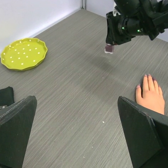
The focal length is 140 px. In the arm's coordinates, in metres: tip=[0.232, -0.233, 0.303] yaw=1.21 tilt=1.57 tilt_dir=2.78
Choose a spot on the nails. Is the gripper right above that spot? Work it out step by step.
Nails: pixel (145, 74)
Spot straight below the gripper: (81, 158)
Error right in the picture ≈ 0.237 m
Error up in the picture ≈ 0.261 m
Picture right, in the arm's axes = (cos(yaw), sin(yaw)) = (cos(1.21), sin(1.21)) = (0.353, 0.936)
Picture up, in the arm's axes = (-sin(yaw), cos(yaw)) = (-0.936, 0.353)
Move = error right · picture right + error up · picture up = 0.237 · (0.353, 0.936) + 0.261 · (-0.936, 0.353) = (-0.161, 0.314) m
Target = tip + move = (0.232, -0.233) + (-0.161, 0.314) = (0.071, 0.081) m
Distance to move = √((-0.161)² + 0.314²) = 0.353 m
Lined up (within 0.02 m)? 0.353 ≥ 0.02, so no
